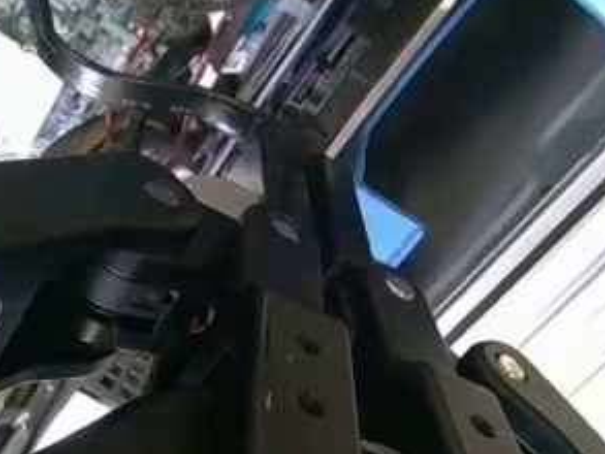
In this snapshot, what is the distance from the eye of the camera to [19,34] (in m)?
0.336

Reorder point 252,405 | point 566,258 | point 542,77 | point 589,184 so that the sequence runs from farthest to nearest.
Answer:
point 566,258 → point 542,77 → point 589,184 → point 252,405

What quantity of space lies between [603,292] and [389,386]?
1.029 feet

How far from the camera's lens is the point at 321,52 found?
7.61 inches

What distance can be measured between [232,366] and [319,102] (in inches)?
4.63

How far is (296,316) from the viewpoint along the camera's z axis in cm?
10.0

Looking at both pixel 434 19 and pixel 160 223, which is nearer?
pixel 160 223

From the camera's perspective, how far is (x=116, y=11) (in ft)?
1.074

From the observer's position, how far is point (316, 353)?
0.095 m

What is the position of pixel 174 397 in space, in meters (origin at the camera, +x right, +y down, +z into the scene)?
(-0.014, 0.019, 0.090)

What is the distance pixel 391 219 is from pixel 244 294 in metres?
0.109

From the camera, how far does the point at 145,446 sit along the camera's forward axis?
0.081 metres

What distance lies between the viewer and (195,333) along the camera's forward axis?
11.5 cm

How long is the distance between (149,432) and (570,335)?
358 mm

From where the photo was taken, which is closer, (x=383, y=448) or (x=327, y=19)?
(x=383, y=448)

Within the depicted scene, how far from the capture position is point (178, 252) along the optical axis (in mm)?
112

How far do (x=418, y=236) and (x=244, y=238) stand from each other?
0.100 m

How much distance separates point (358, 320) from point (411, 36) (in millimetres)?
91

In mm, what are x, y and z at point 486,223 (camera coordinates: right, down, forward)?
(48, -1, 218)

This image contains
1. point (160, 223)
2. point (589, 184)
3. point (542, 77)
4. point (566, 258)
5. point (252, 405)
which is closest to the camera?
point (252, 405)

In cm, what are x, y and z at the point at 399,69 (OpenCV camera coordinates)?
(2.3, -3.8, 19.5)

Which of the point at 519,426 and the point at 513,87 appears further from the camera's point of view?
the point at 513,87

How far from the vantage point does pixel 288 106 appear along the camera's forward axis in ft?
0.664
